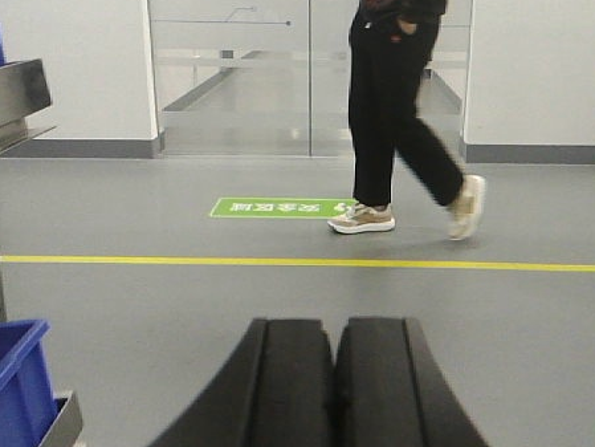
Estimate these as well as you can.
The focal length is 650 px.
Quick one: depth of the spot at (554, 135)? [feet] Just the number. 12.0
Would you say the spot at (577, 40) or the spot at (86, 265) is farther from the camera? spot at (577, 40)
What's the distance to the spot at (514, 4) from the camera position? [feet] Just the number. 11.3
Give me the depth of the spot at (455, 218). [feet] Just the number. 8.5
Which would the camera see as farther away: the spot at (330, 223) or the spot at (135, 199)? spot at (135, 199)
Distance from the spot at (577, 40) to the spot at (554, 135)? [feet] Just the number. 1.8
